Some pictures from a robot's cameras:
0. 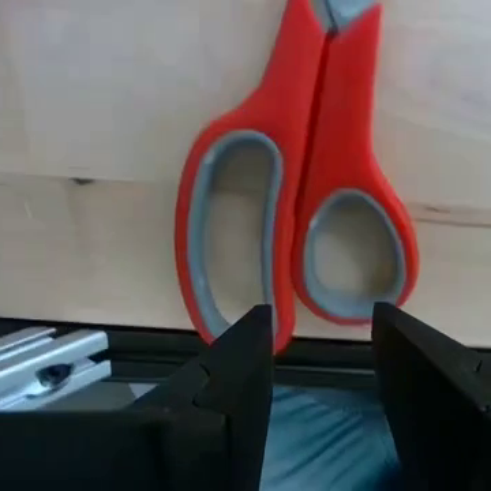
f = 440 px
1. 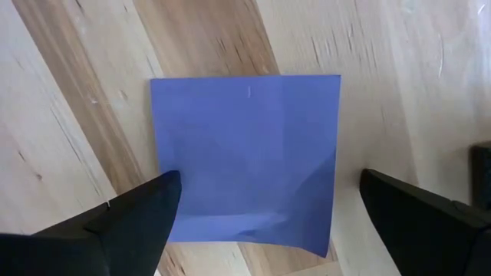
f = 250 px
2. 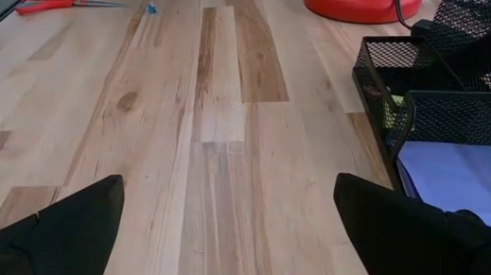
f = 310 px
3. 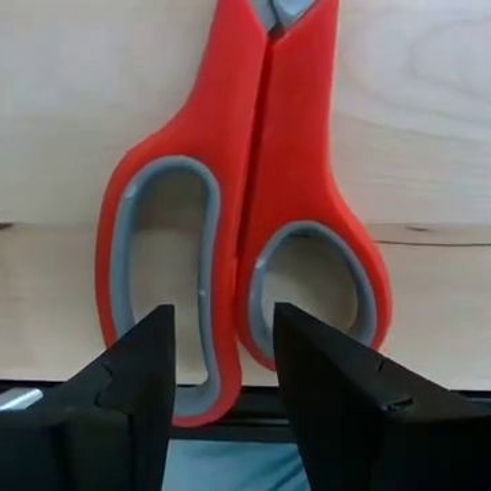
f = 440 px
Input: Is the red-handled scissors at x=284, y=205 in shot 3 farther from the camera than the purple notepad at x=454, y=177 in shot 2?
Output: No.
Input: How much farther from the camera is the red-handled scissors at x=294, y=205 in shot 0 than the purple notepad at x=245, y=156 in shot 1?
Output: 3.5 centimeters.
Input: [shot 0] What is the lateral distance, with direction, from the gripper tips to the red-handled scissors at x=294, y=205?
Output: Left 0.9 centimeters.
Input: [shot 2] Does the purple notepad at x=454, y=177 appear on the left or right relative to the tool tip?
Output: Right.
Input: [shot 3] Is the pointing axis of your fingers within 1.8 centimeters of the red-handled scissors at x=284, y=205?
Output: No.
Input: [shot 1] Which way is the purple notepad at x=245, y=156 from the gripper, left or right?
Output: Left.
